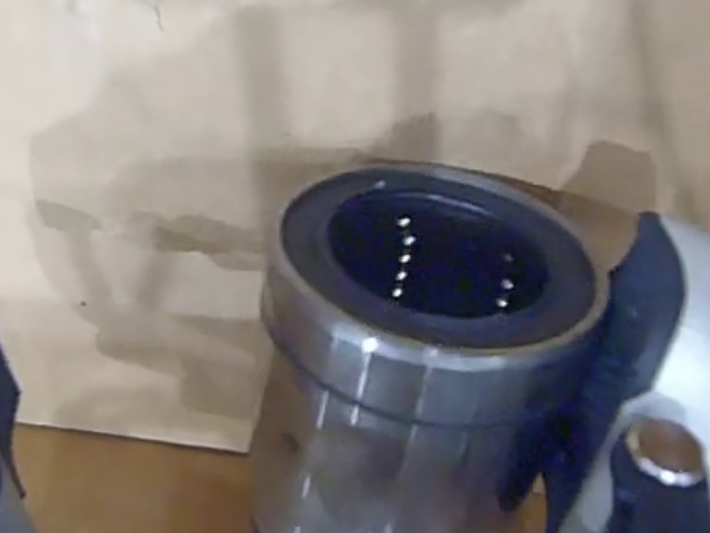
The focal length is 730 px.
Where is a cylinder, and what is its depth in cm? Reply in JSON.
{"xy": [388, 268], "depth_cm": 11.3}
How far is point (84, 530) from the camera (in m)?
0.158
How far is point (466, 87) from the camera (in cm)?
12.0
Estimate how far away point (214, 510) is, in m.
0.166
